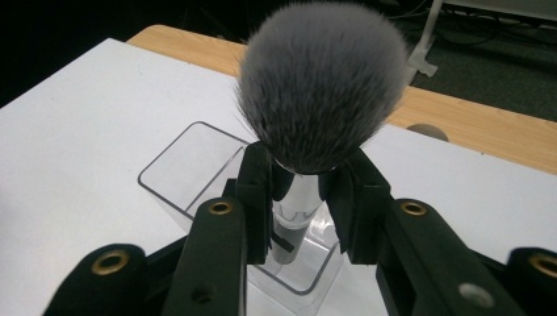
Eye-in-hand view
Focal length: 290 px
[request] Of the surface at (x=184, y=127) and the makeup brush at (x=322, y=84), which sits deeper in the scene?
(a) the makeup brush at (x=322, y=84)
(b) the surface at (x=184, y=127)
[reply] b
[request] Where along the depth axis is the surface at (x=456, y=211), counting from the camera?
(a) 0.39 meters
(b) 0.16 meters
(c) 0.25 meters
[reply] c
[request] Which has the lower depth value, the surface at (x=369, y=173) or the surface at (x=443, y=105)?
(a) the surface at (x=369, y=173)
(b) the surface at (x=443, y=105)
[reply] a
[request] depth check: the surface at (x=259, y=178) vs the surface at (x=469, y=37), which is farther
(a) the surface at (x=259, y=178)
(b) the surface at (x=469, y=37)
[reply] b
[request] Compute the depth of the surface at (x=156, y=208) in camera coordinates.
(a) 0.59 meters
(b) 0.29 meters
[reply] b
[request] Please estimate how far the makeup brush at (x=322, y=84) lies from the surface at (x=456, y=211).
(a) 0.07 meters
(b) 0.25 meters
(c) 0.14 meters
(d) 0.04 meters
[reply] b
